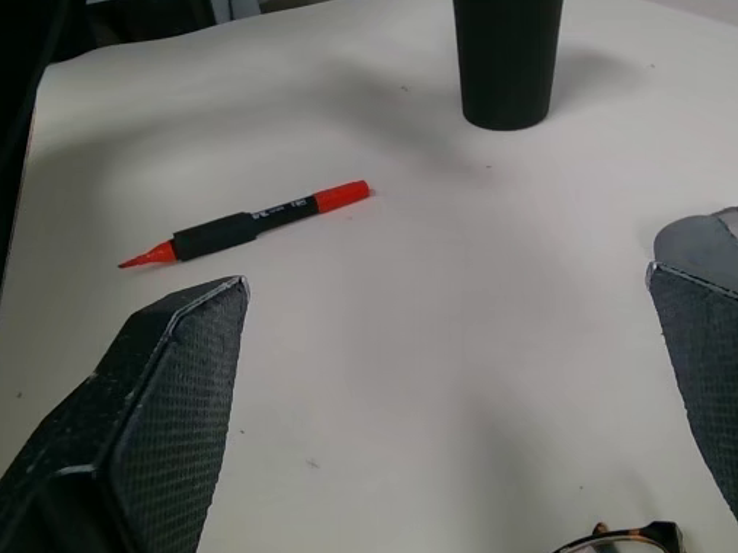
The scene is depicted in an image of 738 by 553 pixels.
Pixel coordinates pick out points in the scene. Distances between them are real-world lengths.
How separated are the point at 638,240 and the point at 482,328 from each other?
0.316 ft

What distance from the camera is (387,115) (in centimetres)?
41.5

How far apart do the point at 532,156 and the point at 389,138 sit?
98 millimetres

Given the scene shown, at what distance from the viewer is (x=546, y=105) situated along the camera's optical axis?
1.229 feet

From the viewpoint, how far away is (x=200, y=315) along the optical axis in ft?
0.267

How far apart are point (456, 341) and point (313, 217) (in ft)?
0.424

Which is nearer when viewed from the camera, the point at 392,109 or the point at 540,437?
the point at 540,437

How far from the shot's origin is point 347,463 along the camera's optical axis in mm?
204

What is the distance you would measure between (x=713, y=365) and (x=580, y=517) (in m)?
0.117

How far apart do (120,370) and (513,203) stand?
0.899ft

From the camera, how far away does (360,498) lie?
0.193 meters

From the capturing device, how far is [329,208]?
32.6cm

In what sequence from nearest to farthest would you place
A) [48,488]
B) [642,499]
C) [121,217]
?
[48,488] → [642,499] → [121,217]

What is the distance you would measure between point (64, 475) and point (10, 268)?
0.334 meters

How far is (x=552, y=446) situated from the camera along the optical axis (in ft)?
0.645

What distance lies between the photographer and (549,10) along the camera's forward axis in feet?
1.069

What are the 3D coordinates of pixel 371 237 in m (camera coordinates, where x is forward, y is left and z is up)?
(0.308, -0.002, 0.021)

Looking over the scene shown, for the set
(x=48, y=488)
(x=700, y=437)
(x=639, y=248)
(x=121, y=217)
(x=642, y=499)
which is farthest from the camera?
(x=121, y=217)

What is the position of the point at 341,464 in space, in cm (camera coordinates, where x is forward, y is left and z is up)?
(20.4, 0.9, -6.6)

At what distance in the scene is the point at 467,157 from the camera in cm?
35.9

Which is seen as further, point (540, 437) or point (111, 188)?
point (111, 188)

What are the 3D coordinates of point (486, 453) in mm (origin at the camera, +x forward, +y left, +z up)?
(198, -41, -61)

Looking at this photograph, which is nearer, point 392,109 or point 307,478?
point 307,478
